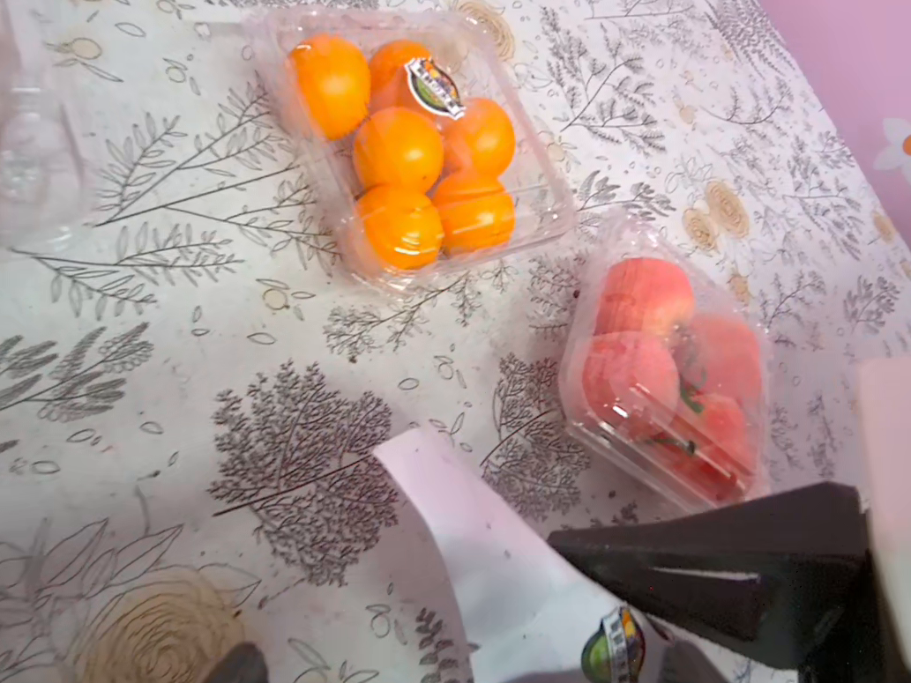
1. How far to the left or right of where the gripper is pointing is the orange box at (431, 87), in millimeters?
14 mm left.
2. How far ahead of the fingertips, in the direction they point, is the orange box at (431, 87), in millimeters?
Approx. 165 mm.
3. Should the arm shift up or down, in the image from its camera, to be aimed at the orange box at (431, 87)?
Up.
